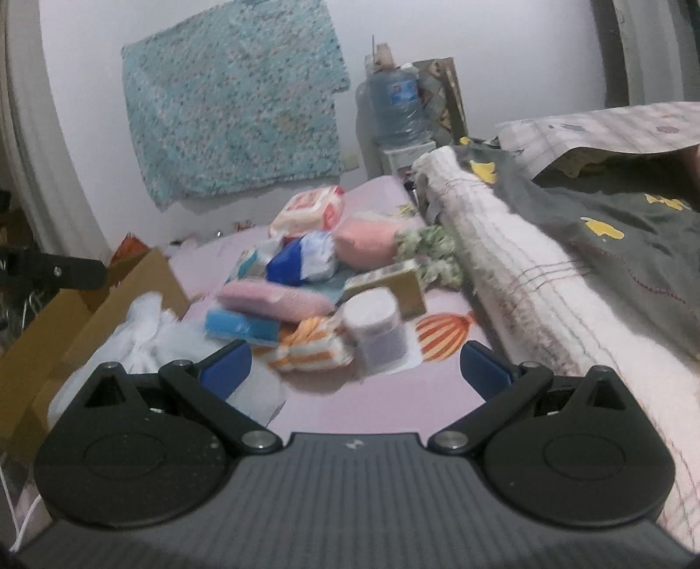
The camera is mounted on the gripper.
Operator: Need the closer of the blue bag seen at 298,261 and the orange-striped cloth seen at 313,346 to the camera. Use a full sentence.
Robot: Of the blue bag seen at 298,261 and the orange-striped cloth seen at 313,346, the one in front from the camera's view is the orange-striped cloth.
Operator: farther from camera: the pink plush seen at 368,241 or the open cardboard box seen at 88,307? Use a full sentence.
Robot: Depth comparison of the pink plush seen at 368,241 and the open cardboard box seen at 88,307: the farther is the open cardboard box.
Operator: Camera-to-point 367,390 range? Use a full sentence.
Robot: In camera coordinates, point 367,390 has a depth of 27.5 cm.
